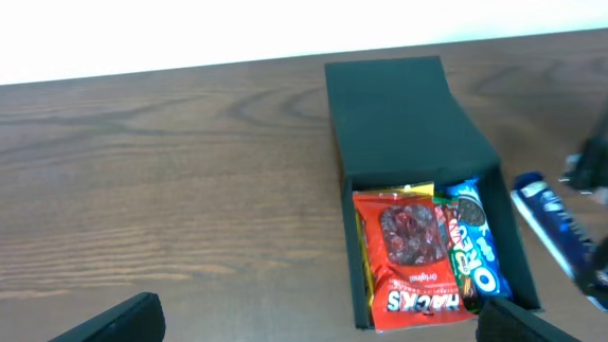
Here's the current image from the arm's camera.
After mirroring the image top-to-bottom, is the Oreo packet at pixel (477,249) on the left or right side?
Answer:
Right.
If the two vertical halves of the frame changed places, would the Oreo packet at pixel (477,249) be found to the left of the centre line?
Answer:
Yes.
